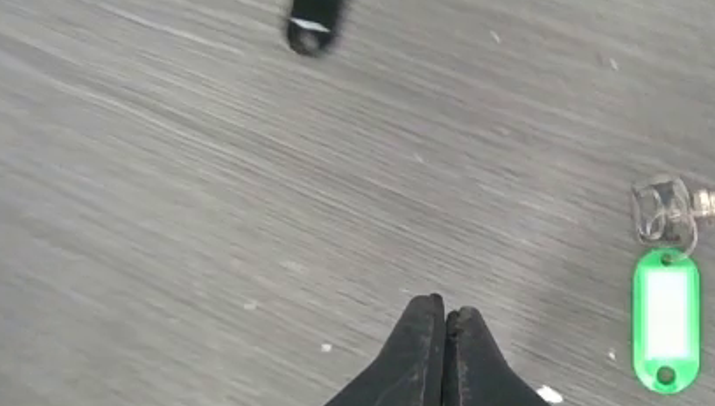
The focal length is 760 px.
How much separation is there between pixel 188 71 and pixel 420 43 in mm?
97

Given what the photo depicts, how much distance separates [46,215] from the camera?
1.098ft

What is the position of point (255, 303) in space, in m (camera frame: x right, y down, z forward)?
(-0.038, 0.039, 0.299)

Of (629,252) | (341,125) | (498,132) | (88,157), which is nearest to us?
(629,252)

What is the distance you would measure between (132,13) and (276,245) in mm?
118

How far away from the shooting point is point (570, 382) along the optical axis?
10.09 inches

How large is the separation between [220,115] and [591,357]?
171mm

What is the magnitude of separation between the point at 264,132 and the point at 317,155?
0.080ft

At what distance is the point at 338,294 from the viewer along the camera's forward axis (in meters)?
0.288

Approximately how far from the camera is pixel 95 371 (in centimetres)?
31.8

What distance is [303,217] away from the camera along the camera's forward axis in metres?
0.297

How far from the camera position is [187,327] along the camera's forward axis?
0.307 meters

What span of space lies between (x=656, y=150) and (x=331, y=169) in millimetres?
120

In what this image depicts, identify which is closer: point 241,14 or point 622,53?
point 622,53

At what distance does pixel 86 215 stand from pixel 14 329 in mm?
57

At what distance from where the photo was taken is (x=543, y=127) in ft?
0.886

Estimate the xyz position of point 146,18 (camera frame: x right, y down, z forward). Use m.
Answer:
(-0.085, -0.076, 0.330)

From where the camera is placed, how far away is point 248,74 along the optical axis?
0.311 meters

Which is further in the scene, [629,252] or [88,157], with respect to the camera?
[88,157]

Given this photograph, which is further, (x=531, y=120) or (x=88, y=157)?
(x=88, y=157)

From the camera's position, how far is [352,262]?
0.944 ft

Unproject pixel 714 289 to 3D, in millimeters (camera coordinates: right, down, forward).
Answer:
(121, 29, 244)

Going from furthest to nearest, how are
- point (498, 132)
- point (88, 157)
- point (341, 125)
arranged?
1. point (88, 157)
2. point (341, 125)
3. point (498, 132)
